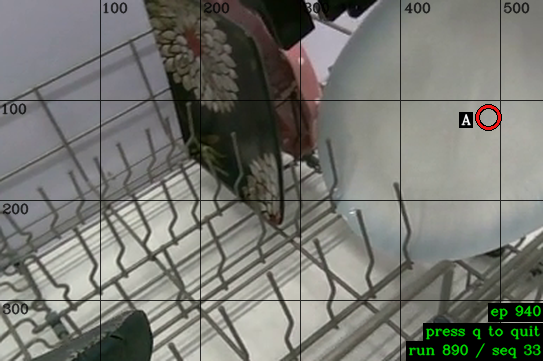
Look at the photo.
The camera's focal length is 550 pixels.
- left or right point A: right
